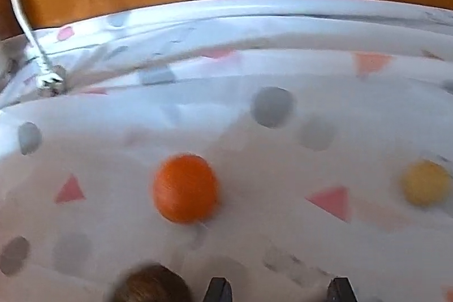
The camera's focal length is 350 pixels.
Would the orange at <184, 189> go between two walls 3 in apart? Yes
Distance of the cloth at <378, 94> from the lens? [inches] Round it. I'd estimate 9 in.
